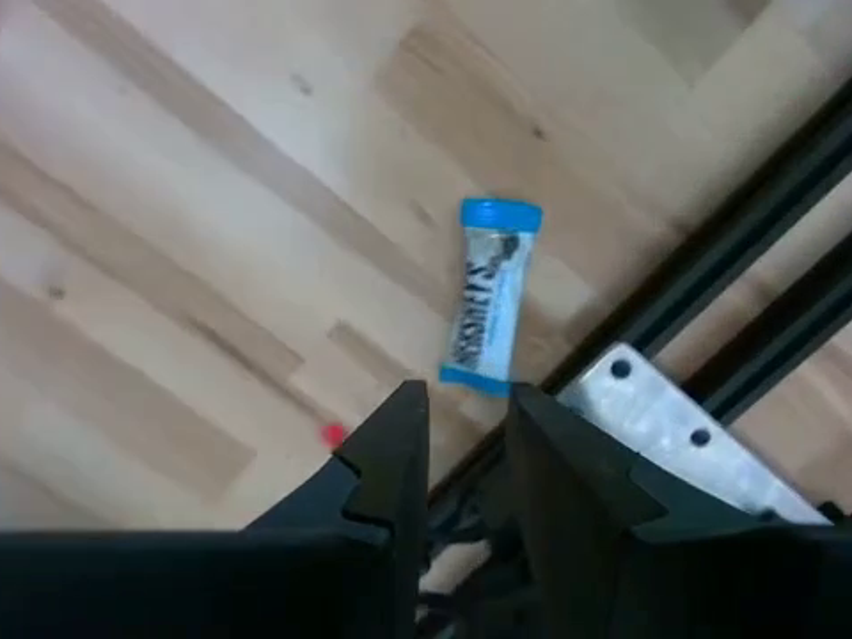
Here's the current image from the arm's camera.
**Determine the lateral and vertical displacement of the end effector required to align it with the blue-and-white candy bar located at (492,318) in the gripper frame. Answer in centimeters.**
1.9 right, 3.6 down

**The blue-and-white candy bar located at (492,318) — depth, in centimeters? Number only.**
25.7

